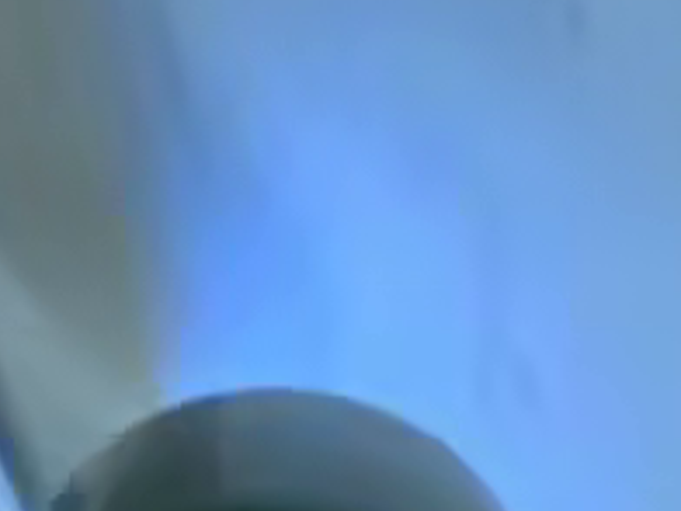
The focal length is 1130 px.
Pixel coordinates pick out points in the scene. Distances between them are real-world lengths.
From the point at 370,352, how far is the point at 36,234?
9.4 cm

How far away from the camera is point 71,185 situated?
26.2cm

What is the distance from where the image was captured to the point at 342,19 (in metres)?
0.217

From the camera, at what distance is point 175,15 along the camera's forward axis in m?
0.236

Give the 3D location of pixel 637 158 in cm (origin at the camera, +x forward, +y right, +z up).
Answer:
(19.3, 4.8, 1.5)

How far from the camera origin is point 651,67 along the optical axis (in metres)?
0.190

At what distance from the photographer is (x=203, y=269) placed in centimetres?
24.7

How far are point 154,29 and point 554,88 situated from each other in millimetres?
87

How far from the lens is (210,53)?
0.767 feet

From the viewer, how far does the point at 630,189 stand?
195 mm

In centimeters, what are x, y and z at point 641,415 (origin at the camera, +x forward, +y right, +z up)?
(20.2, 5.2, -2.8)

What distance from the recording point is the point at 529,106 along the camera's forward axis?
0.201m

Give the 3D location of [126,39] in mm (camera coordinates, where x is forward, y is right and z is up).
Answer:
(244, -46, 45)

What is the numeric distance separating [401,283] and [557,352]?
0.109 feet

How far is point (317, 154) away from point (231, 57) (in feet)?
0.089

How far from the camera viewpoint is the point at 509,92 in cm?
20.3
